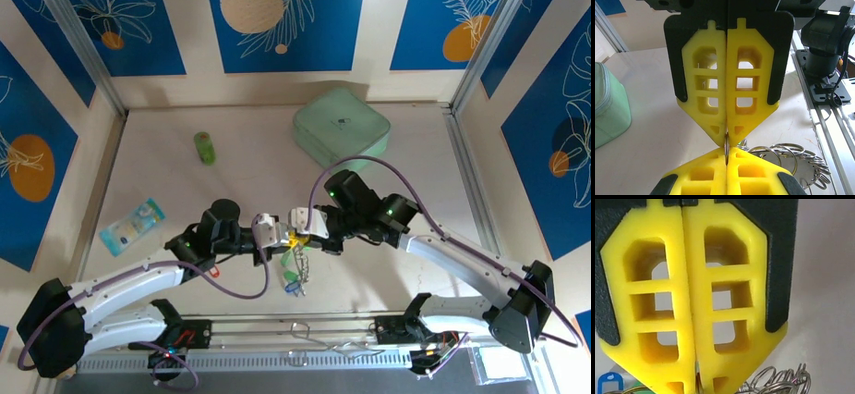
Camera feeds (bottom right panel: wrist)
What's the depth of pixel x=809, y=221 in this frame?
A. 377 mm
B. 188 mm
A.
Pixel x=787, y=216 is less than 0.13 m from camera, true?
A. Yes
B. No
A.
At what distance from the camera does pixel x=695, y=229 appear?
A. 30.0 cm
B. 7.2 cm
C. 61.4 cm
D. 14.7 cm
B.
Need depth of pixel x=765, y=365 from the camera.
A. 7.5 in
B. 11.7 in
B.
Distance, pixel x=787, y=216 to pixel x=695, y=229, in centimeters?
2.2 cm
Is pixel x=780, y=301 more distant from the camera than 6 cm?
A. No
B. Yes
B.
